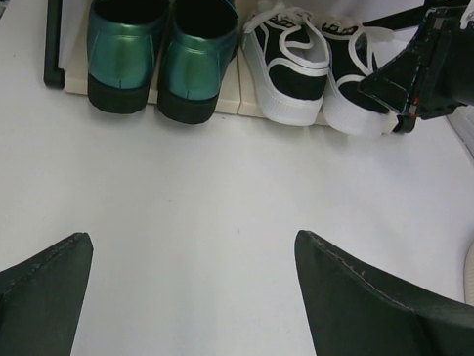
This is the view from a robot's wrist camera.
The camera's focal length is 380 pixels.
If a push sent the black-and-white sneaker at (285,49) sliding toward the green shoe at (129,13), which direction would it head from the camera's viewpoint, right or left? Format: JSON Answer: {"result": "left"}
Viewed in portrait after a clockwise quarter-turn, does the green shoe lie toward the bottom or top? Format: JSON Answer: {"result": "top"}
